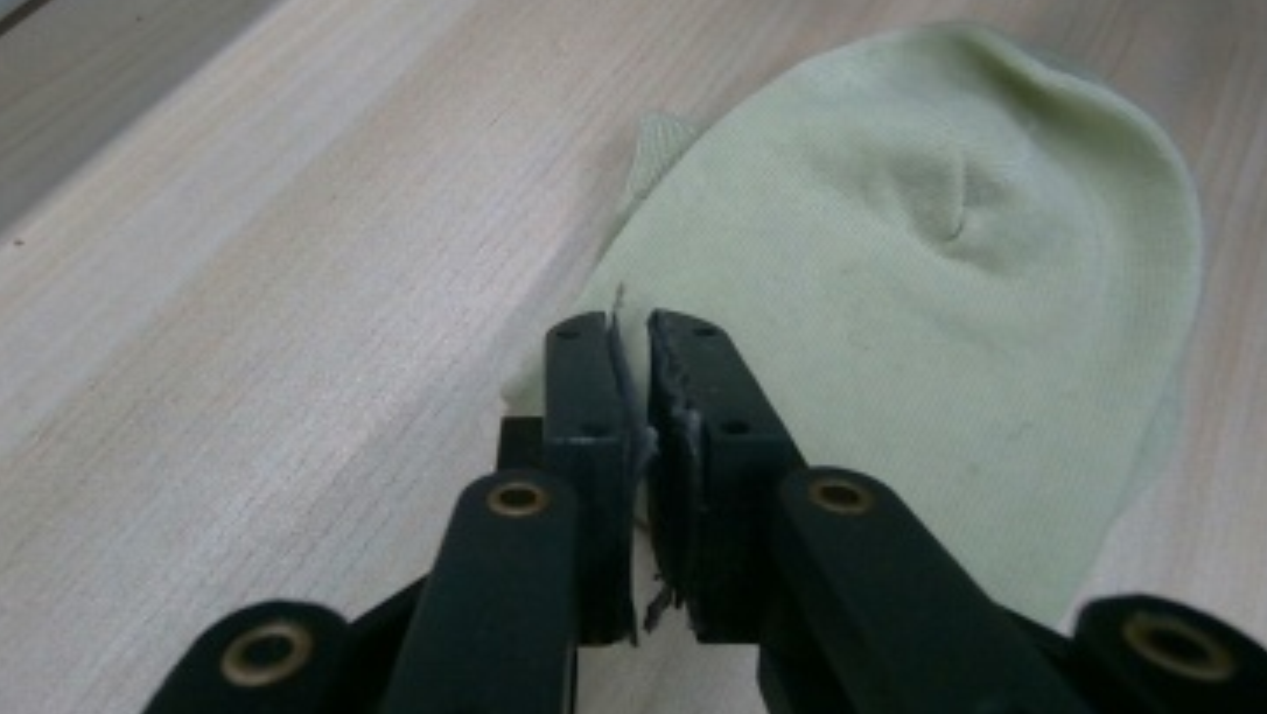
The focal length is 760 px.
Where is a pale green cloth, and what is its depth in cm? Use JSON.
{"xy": [922, 222], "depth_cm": 11.3}
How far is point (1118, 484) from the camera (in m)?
0.103
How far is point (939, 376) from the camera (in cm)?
10.3
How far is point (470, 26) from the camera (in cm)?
14.9
